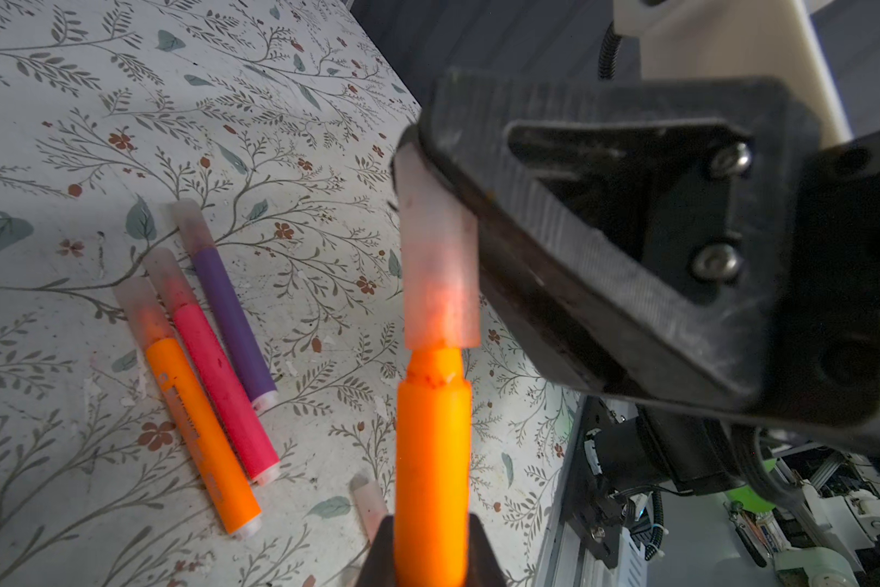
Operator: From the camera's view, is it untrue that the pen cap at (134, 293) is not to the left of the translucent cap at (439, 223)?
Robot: Yes
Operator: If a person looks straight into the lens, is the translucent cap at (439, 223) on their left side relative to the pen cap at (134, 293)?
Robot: Yes
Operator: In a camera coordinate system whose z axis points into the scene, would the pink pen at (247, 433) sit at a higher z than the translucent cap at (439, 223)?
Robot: Yes
